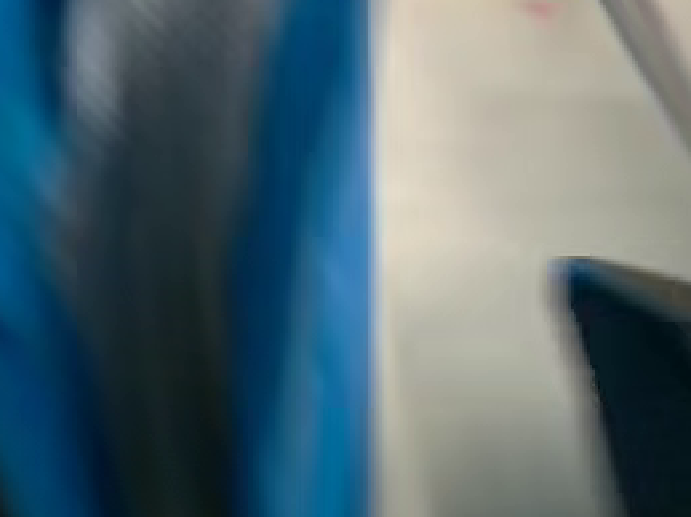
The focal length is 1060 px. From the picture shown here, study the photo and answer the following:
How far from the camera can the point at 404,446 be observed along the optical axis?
131 millimetres

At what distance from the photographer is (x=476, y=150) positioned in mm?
180

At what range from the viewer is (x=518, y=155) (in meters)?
0.180

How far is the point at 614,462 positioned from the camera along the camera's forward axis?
88 mm

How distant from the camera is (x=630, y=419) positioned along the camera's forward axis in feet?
0.280

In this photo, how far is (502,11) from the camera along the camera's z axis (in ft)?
0.725

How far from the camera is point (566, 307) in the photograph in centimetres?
9.5
